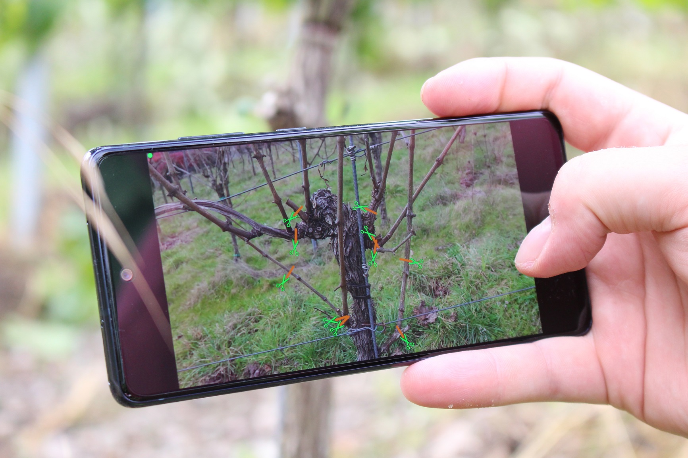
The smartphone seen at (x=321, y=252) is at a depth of 15.8cm.
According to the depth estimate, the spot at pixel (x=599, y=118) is 17.7cm from the camera.
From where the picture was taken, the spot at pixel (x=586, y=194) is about 13.8cm away.
